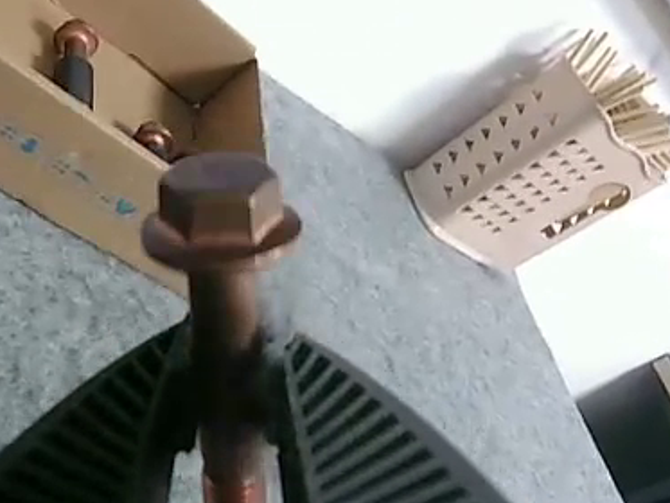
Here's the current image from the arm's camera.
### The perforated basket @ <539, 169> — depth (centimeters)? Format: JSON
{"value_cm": 61.2}

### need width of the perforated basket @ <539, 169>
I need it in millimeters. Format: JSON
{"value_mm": 154}

